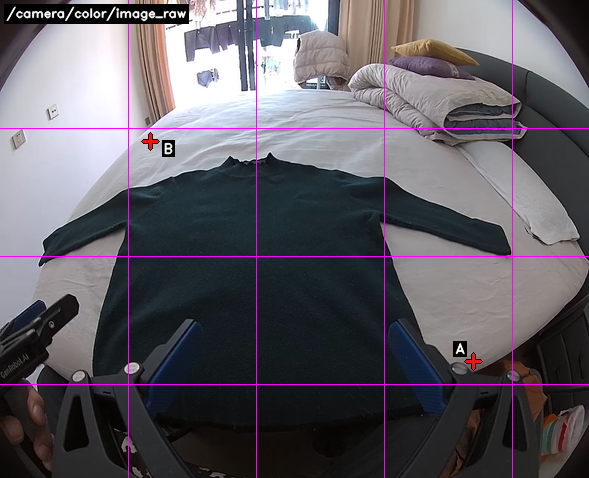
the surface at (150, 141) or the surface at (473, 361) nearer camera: the surface at (473, 361)
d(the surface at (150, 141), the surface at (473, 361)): 106 cm
